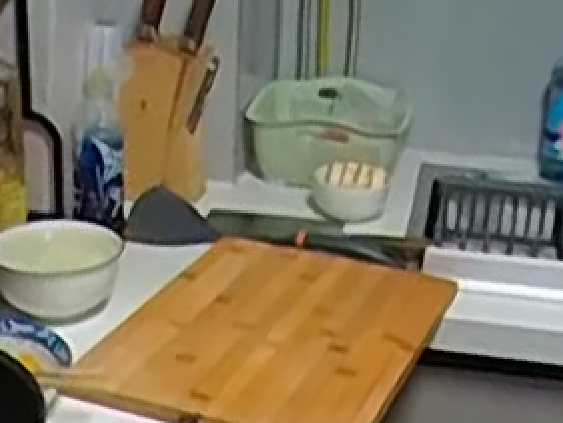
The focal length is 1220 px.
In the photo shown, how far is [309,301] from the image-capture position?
4.439 ft

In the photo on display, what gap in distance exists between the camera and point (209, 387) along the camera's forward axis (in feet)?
3.847

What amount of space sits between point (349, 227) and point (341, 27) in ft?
1.209

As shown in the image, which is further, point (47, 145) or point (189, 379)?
point (47, 145)

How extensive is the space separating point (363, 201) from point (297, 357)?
0.409 metres

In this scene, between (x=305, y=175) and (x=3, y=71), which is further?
(x=305, y=175)

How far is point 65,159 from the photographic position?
1.459 meters

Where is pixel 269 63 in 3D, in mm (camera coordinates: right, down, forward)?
(-18, -217, 1774)

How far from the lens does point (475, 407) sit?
1.462 m

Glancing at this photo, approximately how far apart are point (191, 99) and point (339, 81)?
12.24 inches

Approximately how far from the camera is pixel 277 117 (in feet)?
5.510

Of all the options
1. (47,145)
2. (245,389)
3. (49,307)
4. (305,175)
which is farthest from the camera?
(305,175)

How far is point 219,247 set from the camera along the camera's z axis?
146.8 centimetres

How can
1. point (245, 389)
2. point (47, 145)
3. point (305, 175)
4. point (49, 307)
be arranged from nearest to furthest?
point (245, 389), point (49, 307), point (47, 145), point (305, 175)

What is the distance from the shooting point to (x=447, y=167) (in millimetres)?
1806

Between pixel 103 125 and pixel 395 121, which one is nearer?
pixel 103 125

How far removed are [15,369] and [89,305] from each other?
1.199 feet

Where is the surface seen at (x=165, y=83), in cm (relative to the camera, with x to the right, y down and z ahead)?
(-14.7, -16.2, 153.0)

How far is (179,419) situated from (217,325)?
16.5cm

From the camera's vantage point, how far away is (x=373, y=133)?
5.462 ft

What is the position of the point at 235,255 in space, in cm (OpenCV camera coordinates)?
(-5.5, 5.3, 146.5)

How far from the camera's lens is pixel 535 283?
139.7cm

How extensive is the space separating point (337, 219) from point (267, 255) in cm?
17.1
